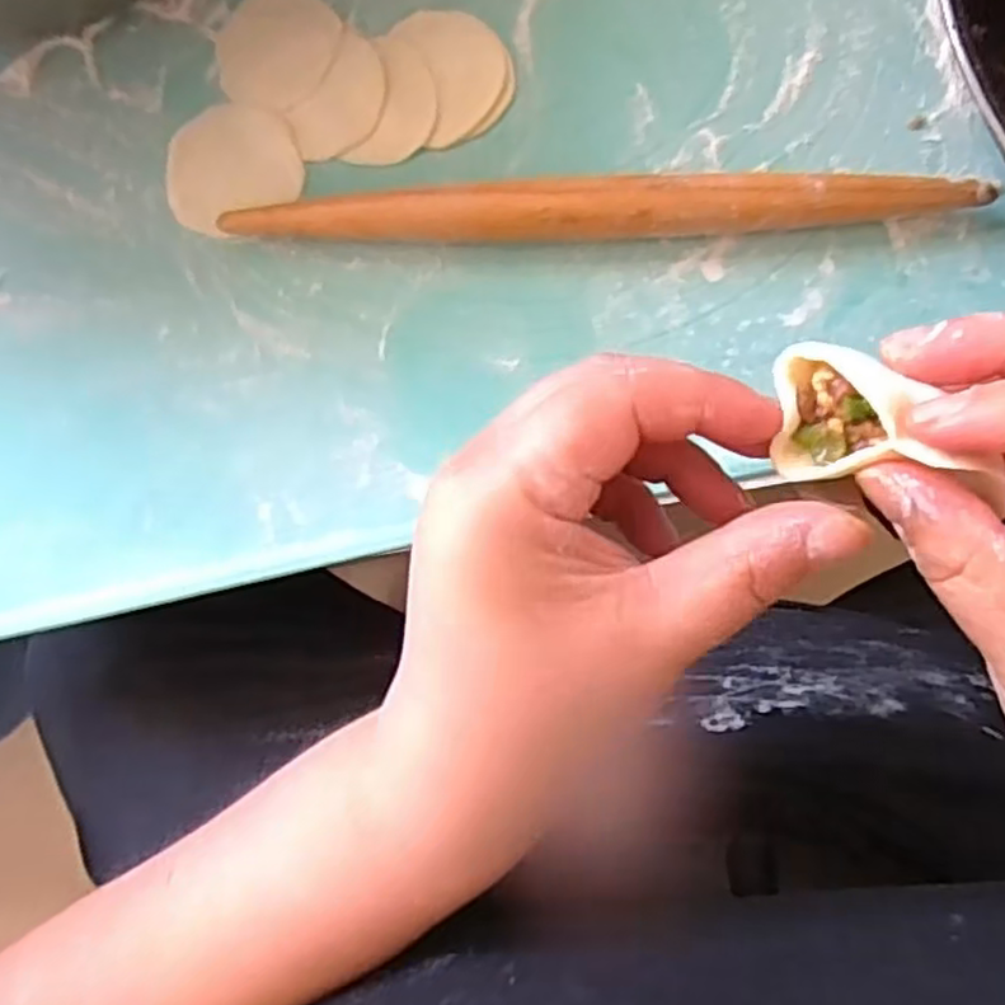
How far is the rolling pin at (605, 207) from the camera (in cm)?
37.3
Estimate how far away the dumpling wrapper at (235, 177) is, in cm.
39.6
